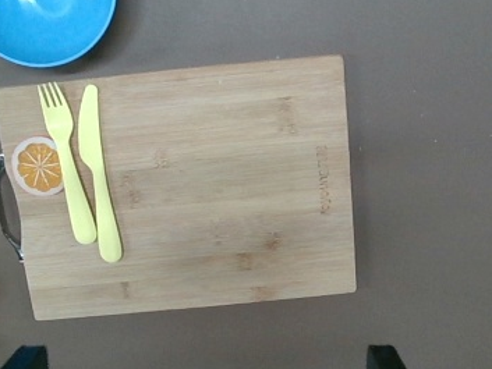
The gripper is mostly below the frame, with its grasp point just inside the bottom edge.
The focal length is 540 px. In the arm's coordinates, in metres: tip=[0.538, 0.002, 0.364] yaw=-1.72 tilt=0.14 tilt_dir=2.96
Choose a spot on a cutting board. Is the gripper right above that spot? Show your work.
Cutting board: at (227, 155)
Going straight down, the gripper lands at: (233, 134)
Gap right in the picture: about -0.006 m
Gap up in the picture: about -0.019 m
Picture right, in the arm's axes = (cos(yaw), sin(yaw)) = (cos(-1.72), sin(-1.72)) = (-0.149, -0.989)
Picture up, in the arm's axes = (-sin(yaw), cos(yaw)) = (0.989, -0.149)
Move = gap right * picture right + gap up * picture up = -0.006 * (-0.149, -0.989) + (-0.019) * (0.989, -0.149) = (-0.018, 0.009) m
Target = tip + move = (0.538, 0.002) + (-0.018, 0.009) = (0.520, 0.011) m
Length of the move = sqrt((-0.018)^2 + 0.009^2) = 0.02012 m
Lined up (within 0.02 m)? 0.02012 >= 0.02, so no
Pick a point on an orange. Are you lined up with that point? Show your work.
Orange: at (35, 158)
Going straight down, the gripper lands at: (233, 134)
Gap right in the picture: about -0.189 m
Gap up in the picture: about -0.017 m
Picture right, in the arm's axes = (cos(yaw), sin(yaw)) = (cos(-1.72), sin(-1.72)) = (-0.149, -0.989)
Picture up, in the arm's axes = (-sin(yaw), cos(yaw)) = (0.989, -0.149)
Move = gap right * picture right + gap up * picture up = -0.189 * (-0.149, -0.989) + (-0.017) * (0.989, -0.149) = (0.011, 0.189) m
Target = tip + move = (0.538, 0.002) + (0.011, 0.189) = (0.549, 0.191) m
Length of the move = sqrt(0.011^2 + 0.189^2) = 0.189 m
Lined up (within 0.02 m)? 0.189 >= 0.02, so no
